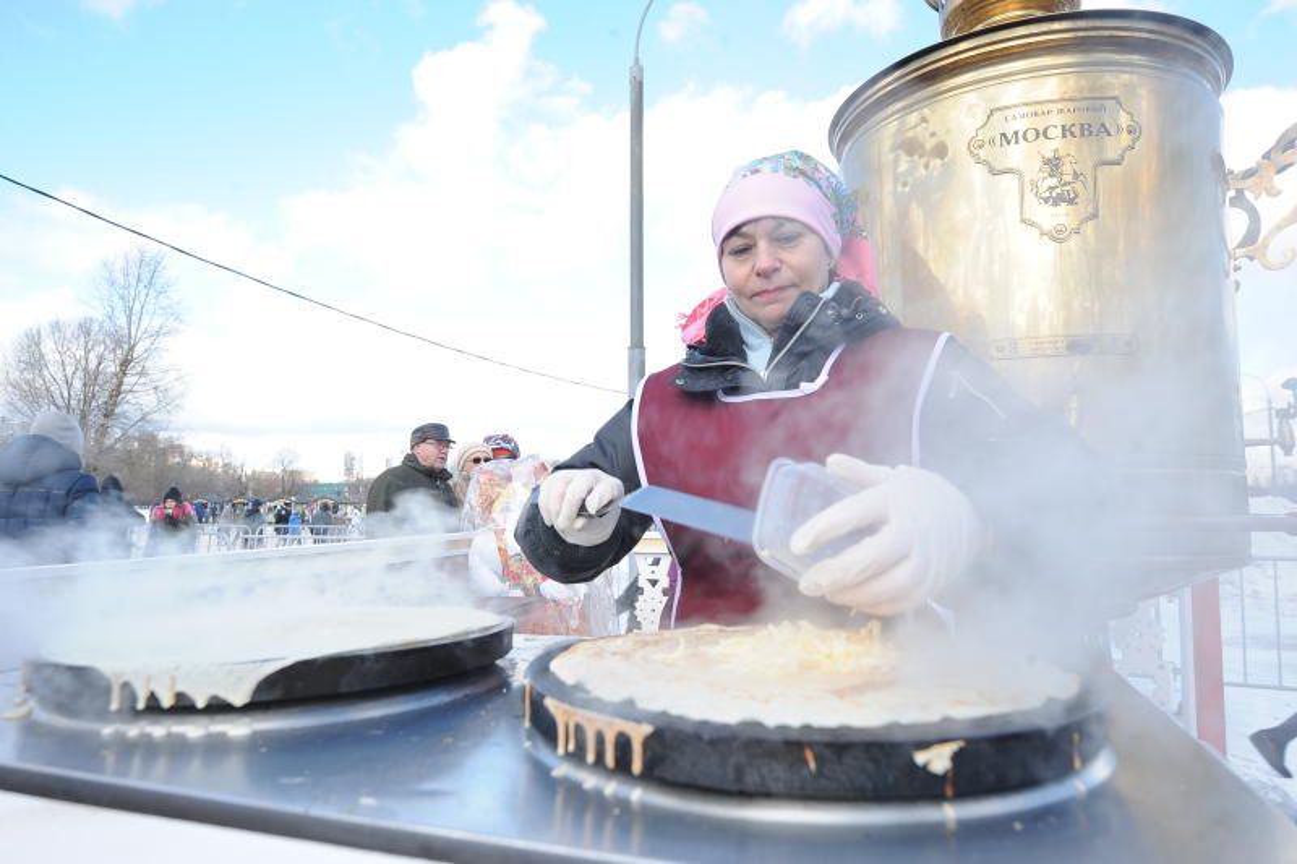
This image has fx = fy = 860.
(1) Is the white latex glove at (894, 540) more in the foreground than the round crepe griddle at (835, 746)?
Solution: no
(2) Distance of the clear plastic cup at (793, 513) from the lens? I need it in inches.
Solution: 28.9
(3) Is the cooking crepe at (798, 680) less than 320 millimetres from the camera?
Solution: no
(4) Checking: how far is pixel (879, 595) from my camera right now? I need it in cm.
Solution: 72.6
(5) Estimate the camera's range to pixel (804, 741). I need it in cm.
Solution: 54.4
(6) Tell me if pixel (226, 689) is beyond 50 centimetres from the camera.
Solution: yes
